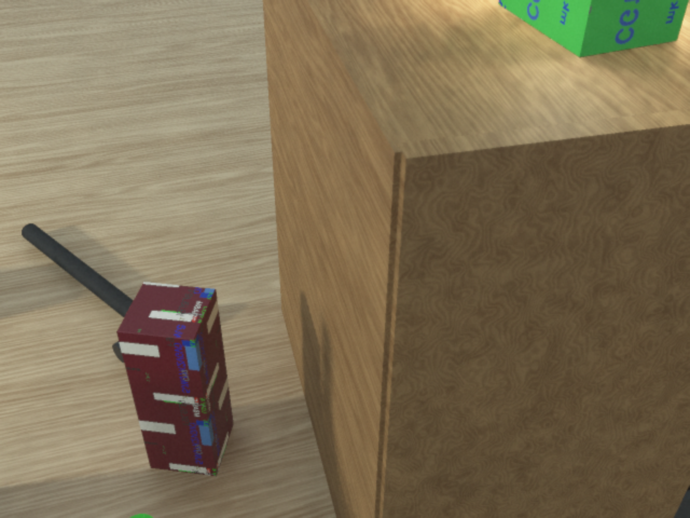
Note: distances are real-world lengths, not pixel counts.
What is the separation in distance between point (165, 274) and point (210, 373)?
354 millimetres

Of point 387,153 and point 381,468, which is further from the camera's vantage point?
point 381,468

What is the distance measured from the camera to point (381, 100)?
0.403 metres

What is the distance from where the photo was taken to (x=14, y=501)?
770 mm

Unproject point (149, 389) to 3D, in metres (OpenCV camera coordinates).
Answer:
(-0.187, 0.124, 0.720)

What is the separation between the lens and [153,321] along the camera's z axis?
688 mm

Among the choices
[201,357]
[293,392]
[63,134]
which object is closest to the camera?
[201,357]

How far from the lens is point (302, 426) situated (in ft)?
2.778

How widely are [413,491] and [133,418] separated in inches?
17.15

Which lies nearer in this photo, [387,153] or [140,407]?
[387,153]

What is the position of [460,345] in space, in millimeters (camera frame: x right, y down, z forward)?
(68, 51, 446)

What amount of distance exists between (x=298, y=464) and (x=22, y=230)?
1.884 ft

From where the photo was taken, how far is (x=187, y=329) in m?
0.679

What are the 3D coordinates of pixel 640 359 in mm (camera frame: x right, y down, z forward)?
(195, 66, 498)

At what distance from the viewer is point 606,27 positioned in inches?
17.37

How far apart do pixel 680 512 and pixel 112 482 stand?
1.839ft

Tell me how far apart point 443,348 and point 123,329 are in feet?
1.143

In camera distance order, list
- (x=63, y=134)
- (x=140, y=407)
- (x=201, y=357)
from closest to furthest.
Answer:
(x=201, y=357) → (x=140, y=407) → (x=63, y=134)

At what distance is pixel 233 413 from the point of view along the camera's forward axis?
0.861 metres

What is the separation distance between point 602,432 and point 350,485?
0.214 meters

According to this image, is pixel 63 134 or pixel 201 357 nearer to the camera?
pixel 201 357

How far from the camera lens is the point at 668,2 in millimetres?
447

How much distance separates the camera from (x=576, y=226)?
40.9 cm
